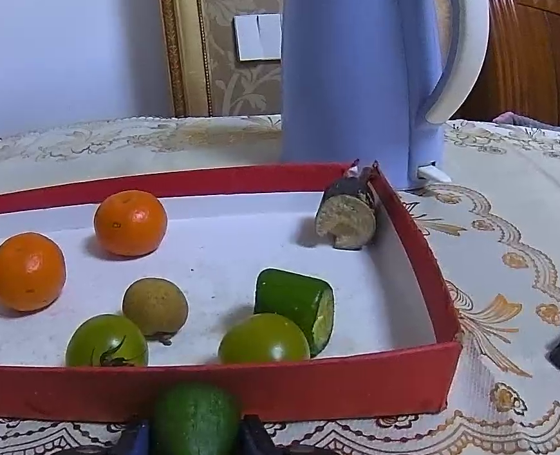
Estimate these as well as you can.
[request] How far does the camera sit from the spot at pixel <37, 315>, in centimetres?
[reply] 22.4
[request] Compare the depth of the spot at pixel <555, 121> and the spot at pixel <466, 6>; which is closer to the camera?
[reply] spot at pixel <466, 6>
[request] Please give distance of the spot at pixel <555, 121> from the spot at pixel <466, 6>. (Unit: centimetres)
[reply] 82.8
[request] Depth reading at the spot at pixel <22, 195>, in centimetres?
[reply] 30.9
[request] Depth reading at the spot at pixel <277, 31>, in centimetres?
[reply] 83.8
